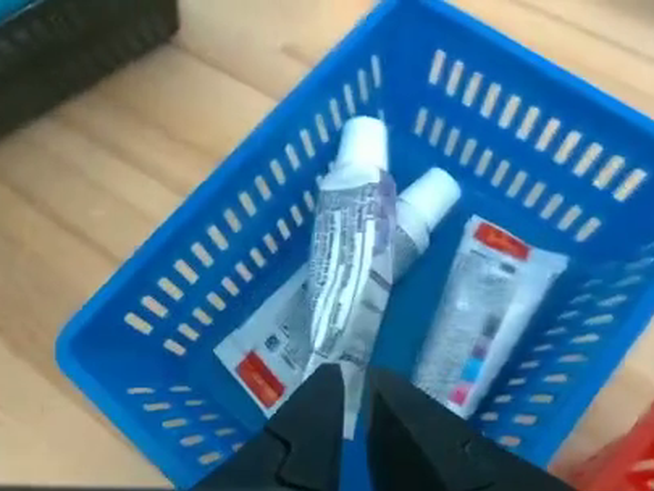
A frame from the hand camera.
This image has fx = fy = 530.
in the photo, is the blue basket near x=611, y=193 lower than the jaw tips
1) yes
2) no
2
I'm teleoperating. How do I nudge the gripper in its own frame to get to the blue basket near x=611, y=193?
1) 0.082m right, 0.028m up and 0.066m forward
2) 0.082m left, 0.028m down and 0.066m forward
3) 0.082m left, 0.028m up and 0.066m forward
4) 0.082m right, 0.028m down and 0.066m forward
1
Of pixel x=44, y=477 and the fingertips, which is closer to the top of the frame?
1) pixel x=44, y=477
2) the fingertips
2
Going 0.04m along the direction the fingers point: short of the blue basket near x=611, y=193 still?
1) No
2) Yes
2
